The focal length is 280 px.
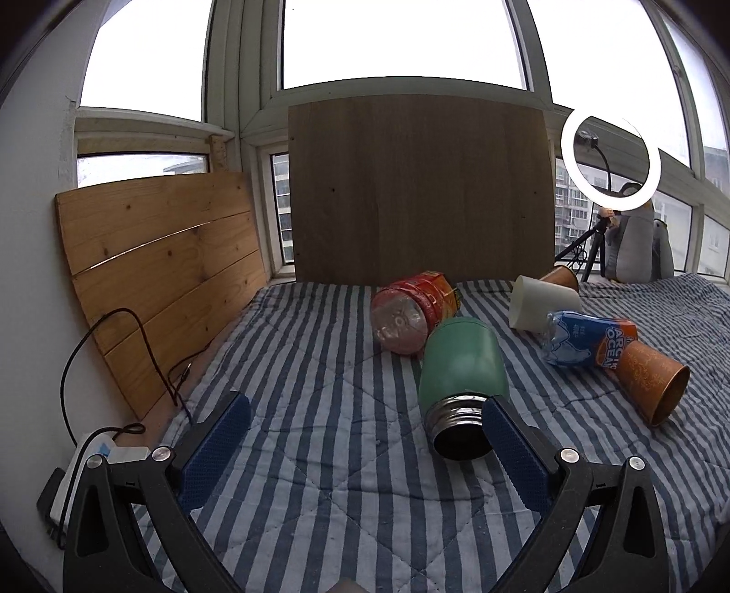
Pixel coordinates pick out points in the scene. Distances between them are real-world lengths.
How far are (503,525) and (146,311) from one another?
41.6 cm

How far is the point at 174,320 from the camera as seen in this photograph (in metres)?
0.32

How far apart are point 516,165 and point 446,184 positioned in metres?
0.16

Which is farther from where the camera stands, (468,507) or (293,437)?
(293,437)

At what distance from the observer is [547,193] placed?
465 mm

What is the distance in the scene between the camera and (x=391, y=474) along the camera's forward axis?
182 millimetres

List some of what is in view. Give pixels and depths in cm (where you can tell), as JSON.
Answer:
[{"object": "green steel flask", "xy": [461, 378], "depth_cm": 18.8}, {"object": "red bottle", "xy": [413, 314], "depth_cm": 29.8}, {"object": "power strip", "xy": [78, 474]}]

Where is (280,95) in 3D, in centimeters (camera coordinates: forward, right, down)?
(46.8, -19.1, -48.1)

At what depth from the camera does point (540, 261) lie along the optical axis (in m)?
0.51

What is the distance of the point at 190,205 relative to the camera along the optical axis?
1.171ft

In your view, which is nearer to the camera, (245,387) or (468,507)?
(468,507)

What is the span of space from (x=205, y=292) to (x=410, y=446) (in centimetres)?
38.0

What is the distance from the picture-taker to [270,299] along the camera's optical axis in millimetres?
492

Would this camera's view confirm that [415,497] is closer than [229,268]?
Yes

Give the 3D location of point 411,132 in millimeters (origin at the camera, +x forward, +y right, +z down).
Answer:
(460, 87, -344)

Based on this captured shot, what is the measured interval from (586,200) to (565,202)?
0.197 ft

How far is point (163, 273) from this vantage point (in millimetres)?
304

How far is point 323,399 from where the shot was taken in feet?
0.87
